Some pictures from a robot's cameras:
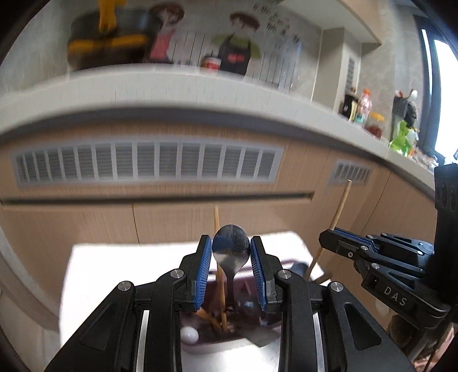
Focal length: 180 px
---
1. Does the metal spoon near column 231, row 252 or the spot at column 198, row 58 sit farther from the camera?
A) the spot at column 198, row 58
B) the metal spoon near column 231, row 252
A) the spot at column 198, row 58
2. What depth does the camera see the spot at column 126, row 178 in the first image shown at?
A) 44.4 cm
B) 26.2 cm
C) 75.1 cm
B) 26.2 cm
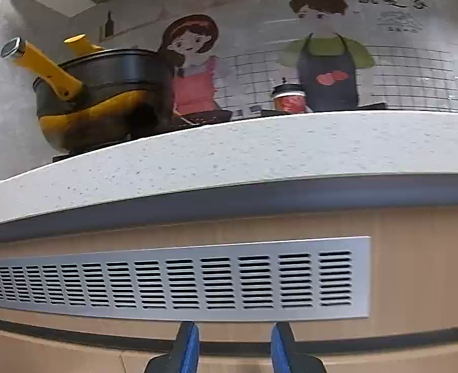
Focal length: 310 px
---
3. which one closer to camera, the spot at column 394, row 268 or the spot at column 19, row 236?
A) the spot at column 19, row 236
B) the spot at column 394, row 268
B) the spot at column 394, row 268
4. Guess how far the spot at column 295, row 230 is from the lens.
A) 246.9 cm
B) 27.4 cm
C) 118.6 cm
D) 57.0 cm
B) 27.4 cm
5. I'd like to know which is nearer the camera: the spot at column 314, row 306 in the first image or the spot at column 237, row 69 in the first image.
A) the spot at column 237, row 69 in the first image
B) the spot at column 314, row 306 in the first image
B) the spot at column 314, row 306 in the first image
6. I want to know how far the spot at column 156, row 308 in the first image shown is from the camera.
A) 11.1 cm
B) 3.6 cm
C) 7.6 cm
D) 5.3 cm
D) 5.3 cm
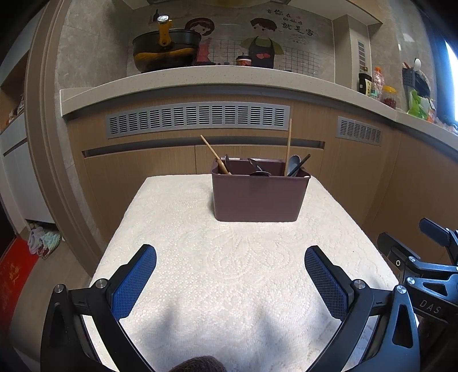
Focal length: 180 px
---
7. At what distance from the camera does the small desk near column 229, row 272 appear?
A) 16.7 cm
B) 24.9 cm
B) 24.9 cm
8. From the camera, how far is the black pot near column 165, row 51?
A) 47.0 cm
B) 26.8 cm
A) 47.0 cm
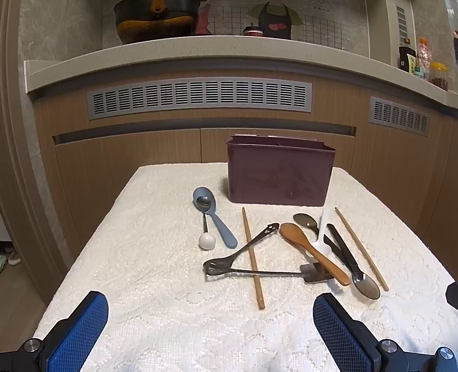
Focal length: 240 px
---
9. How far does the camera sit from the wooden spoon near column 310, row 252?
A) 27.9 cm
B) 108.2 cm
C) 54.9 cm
A) 27.9 cm
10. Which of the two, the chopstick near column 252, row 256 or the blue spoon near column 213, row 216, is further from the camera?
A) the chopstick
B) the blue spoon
B) the blue spoon
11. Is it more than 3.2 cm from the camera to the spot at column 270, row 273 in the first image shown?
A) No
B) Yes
B) Yes
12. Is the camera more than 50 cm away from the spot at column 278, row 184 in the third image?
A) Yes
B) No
B) No
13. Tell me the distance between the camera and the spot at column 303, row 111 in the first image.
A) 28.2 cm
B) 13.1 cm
A) 28.2 cm
